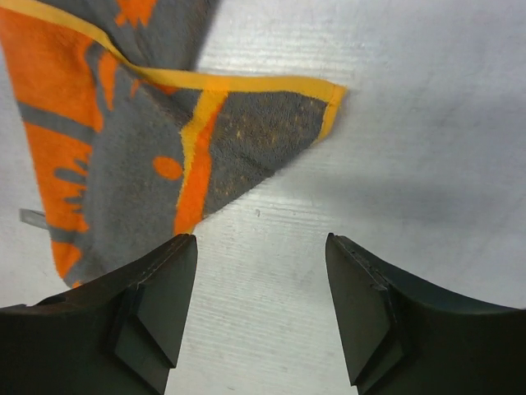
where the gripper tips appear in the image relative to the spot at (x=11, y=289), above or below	above
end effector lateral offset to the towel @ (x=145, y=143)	72 mm left
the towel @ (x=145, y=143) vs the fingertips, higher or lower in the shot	higher
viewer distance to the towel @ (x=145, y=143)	207 mm
